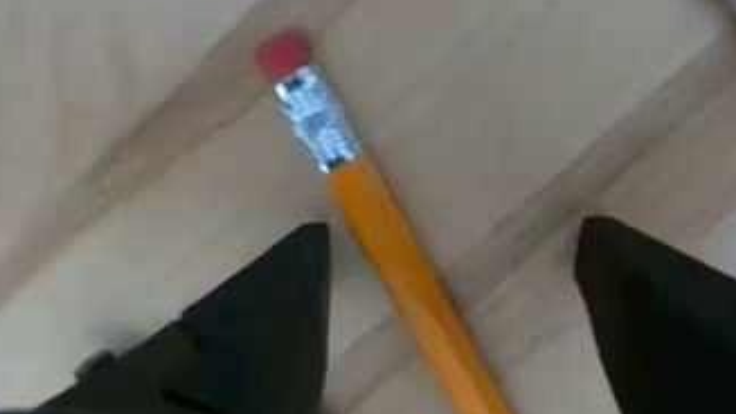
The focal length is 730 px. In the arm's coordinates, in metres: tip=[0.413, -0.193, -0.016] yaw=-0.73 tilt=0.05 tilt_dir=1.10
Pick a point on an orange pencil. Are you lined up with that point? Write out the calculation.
Orange pencil: pixel (379, 212)
Where the gripper would land: (453, 244)
Error right in the picture: about -0.011 m
Error up in the picture: about 0.012 m
Picture right, in the arm's axes = (cos(yaw), sin(yaw)) = (cos(-0.73), sin(-0.73)) = (0.745, -0.667)
Picture up, in the arm's axes = (-sin(yaw), cos(yaw)) = (0.667, 0.745)
Move = error right * picture right + error up * picture up = -0.011 * (0.745, -0.667) + 0.012 * (0.667, 0.745) = (0.000, 0.016) m
Target = tip + move = (0.413, -0.193) + (0.000, 0.016) = (0.413, -0.177) m
Distance to move = sqrt(0.000^2 + 0.016^2) = 0.016 m
Lined up (within 0.02 m)? 0.016 < 0.02, so yes
